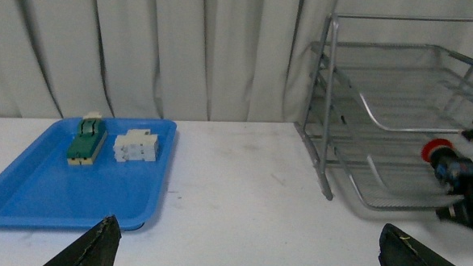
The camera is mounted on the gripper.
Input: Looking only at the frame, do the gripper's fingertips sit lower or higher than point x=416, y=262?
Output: The gripper's fingertips are higher in the frame.
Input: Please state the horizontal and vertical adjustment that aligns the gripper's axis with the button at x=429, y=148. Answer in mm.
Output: The gripper should go 291 mm to the right and 147 mm down.
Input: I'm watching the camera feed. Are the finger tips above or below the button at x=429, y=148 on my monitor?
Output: In the shot, the finger tips are below the button at x=429, y=148.
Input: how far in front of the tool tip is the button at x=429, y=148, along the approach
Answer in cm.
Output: 30.9 cm from the fingertips.
